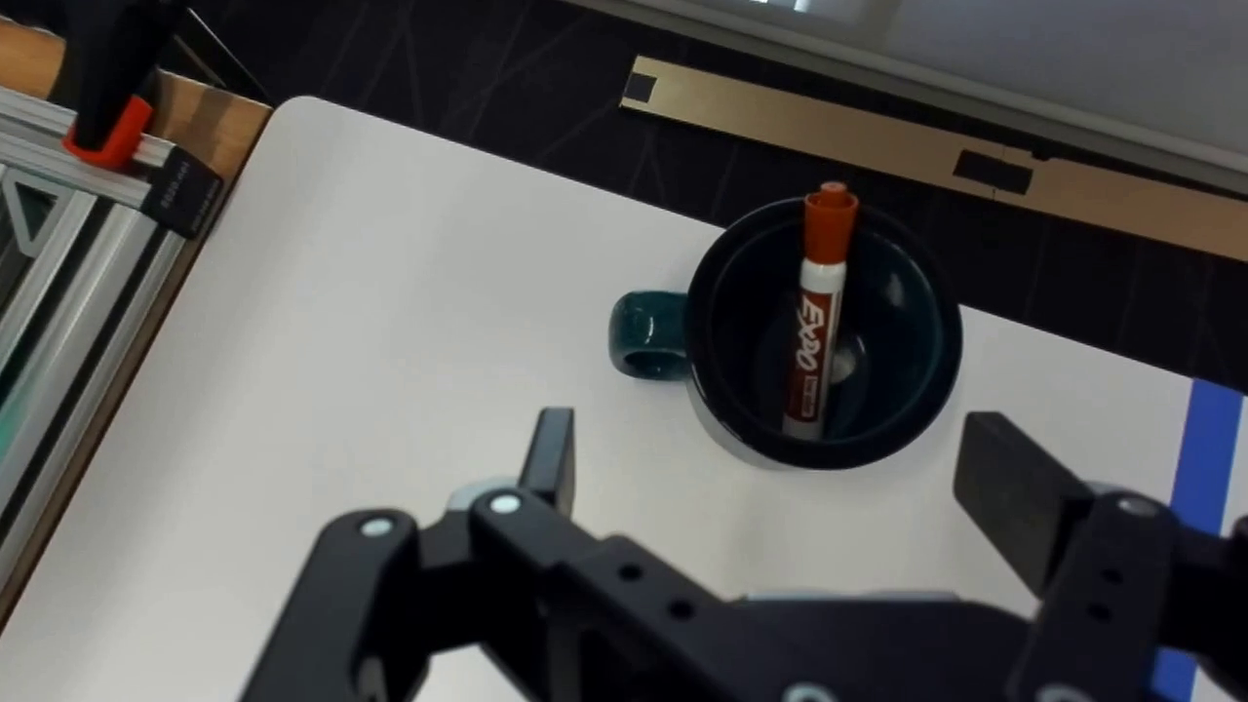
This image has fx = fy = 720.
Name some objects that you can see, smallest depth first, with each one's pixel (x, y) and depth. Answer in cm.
- brown Expo marker: [830, 213]; 25.6 cm
- dark green mug: [897, 357]; 28.3 cm
- orange and black clamp: [114, 48]; 33.6 cm

